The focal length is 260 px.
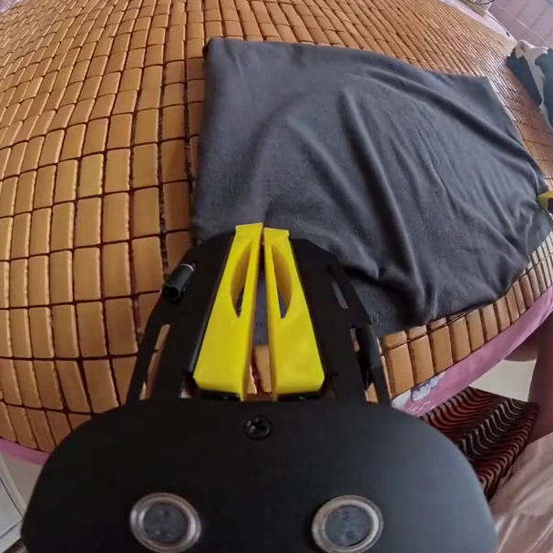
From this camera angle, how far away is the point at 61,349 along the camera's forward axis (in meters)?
0.145

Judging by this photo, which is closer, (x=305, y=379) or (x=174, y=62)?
(x=305, y=379)

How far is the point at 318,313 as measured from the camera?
0.272ft

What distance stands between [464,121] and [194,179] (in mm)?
356

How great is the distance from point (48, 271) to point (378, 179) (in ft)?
0.934

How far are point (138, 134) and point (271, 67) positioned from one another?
0.502 ft

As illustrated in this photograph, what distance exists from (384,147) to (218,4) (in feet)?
1.040

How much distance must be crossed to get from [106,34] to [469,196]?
49.4 centimetres

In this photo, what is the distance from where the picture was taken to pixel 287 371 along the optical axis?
0.227 ft

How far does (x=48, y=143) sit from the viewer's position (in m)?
0.156

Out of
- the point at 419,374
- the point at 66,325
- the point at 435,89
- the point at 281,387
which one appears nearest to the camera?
the point at 281,387

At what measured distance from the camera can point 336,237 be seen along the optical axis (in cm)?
19.1

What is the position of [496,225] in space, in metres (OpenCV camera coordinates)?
(0.258, -0.046, 0.231)

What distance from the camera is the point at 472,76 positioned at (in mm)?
287

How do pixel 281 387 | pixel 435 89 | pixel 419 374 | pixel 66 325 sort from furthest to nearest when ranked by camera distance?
pixel 435 89
pixel 419 374
pixel 66 325
pixel 281 387

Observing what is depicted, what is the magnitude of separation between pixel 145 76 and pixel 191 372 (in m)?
0.281

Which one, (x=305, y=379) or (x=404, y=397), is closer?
(x=305, y=379)

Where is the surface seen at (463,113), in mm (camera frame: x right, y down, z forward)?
(265, -209, 250)

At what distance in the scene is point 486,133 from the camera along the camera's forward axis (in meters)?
0.254

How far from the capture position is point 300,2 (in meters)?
0.253

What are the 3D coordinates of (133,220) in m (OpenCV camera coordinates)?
(-0.106, -0.038, 0.168)

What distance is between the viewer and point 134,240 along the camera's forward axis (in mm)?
167

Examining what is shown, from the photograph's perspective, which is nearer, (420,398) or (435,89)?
(420,398)
